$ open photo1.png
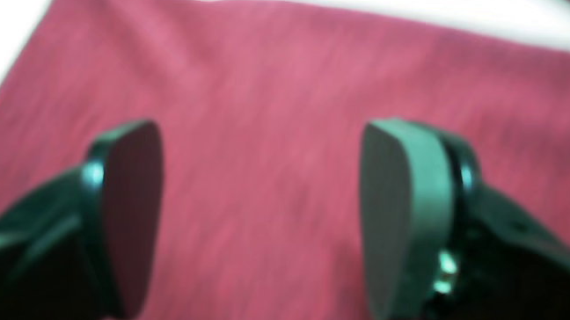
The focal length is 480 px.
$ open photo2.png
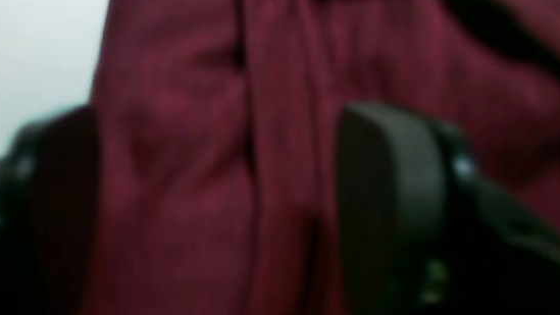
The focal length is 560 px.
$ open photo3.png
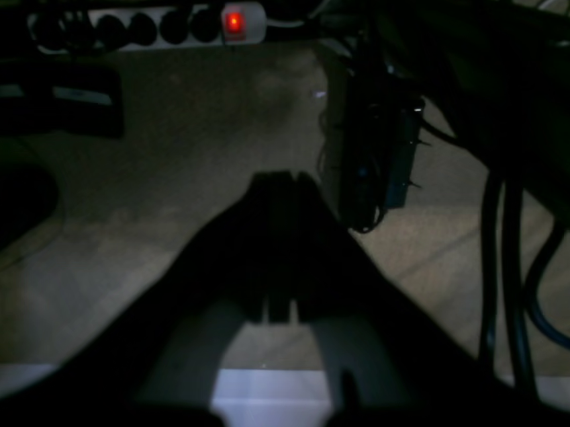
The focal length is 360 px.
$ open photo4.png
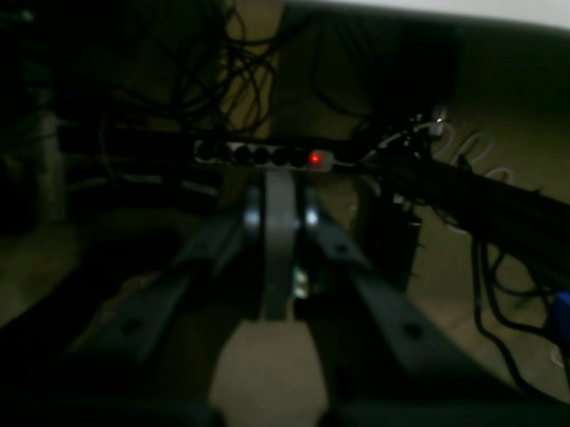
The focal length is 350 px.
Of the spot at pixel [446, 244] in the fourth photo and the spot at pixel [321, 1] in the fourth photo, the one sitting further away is the spot at pixel [446, 244] in the fourth photo.
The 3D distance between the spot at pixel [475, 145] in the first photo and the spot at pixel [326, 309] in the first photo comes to 3.1 in.
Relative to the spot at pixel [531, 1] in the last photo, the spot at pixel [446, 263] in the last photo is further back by 13.9 in.
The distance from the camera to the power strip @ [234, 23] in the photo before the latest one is 18.0 in.
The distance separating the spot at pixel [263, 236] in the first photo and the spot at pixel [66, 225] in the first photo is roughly 3.7 in.
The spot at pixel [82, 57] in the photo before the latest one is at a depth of 21.7 in.
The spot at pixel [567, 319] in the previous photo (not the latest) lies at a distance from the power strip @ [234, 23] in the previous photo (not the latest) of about 43.2 in.
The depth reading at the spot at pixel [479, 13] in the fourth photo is 4.2 in.
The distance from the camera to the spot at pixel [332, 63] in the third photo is 22.9 in.
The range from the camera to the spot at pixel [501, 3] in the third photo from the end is 7.1 in.
